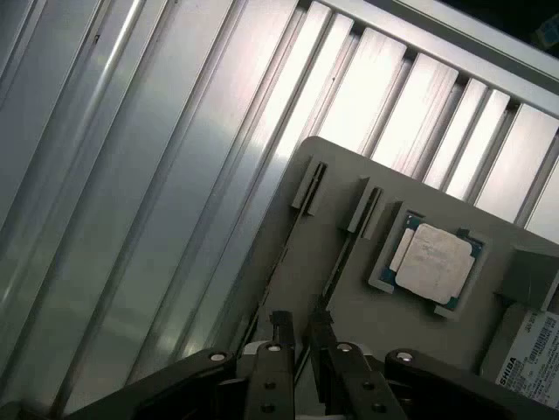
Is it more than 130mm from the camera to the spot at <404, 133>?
yep
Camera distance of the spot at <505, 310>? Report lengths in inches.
8.9
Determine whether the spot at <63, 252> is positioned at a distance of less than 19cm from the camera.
nope
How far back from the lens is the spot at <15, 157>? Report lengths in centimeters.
24.2
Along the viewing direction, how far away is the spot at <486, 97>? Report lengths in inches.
9.9
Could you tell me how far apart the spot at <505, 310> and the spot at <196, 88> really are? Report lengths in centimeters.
25.9
